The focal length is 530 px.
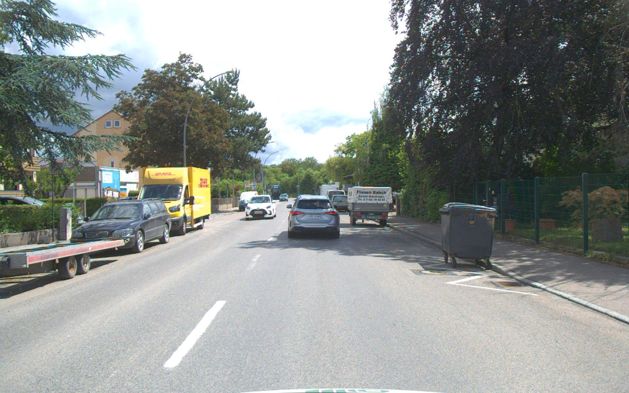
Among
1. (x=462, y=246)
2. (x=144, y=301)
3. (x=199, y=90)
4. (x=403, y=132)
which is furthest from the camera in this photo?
(x=199, y=90)

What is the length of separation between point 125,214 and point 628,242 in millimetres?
13190

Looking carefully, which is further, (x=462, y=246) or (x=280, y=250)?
(x=280, y=250)

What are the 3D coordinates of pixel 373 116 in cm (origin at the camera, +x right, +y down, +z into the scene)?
(445, -611, 4393)

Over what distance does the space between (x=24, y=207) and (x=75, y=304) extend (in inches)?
552

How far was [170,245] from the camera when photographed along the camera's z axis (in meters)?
16.8

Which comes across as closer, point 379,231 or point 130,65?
point 130,65

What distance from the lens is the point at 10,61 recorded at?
45.7ft

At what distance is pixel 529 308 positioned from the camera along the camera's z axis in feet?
23.9

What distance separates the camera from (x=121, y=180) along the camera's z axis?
56300 millimetres

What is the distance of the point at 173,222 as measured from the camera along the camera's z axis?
18.6 m

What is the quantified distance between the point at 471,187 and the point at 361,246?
6342 mm

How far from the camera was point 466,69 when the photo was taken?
18126 millimetres

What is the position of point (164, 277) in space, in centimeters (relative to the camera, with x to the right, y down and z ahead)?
(-291, 150, 993)

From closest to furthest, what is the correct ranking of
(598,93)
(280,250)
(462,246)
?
(462,246) < (280,250) < (598,93)

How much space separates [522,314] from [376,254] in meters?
6.83

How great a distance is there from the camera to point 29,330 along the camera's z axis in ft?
20.6

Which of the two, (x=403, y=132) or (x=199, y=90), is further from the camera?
(x=199, y=90)

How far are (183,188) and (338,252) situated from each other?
33.2ft

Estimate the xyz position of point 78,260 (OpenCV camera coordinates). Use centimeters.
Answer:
(-482, 127, 1054)

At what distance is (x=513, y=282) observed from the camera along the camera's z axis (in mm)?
9501

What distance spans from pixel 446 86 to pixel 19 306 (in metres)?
15.6

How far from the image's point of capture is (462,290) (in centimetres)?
858
